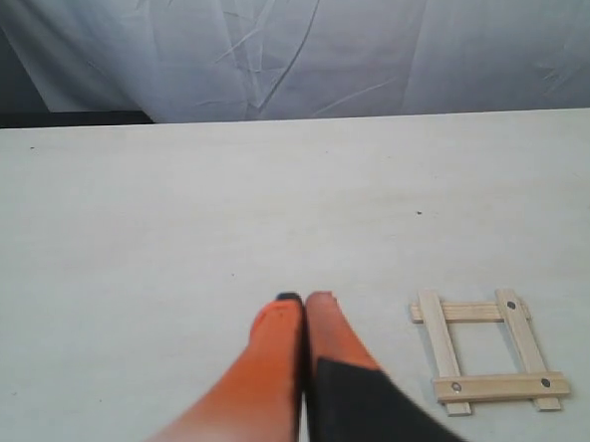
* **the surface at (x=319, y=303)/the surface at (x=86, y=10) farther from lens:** surface at (x=86, y=10)
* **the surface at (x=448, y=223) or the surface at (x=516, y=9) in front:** surface at (x=448, y=223)
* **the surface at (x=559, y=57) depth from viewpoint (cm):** 81
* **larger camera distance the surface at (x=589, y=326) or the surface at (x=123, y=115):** surface at (x=123, y=115)
